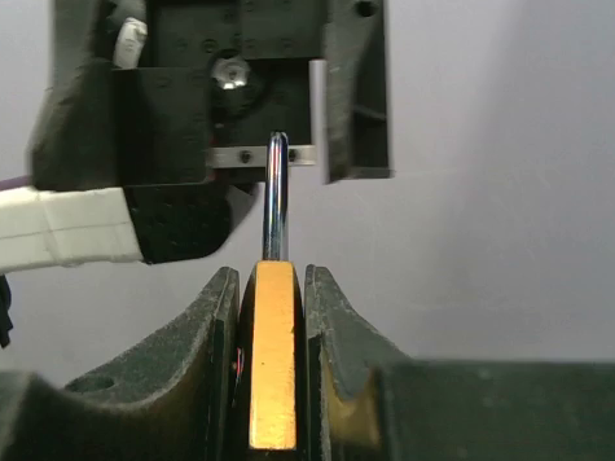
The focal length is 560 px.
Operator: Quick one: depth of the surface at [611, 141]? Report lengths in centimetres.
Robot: 71.9 cm
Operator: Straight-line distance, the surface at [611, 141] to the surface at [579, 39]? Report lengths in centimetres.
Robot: 14.0 cm
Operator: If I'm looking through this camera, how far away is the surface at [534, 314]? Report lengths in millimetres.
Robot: 794 mm
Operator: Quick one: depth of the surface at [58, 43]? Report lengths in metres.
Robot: 0.203 m
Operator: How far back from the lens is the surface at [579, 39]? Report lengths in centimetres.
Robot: 67.7 cm
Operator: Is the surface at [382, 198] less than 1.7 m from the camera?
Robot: Yes
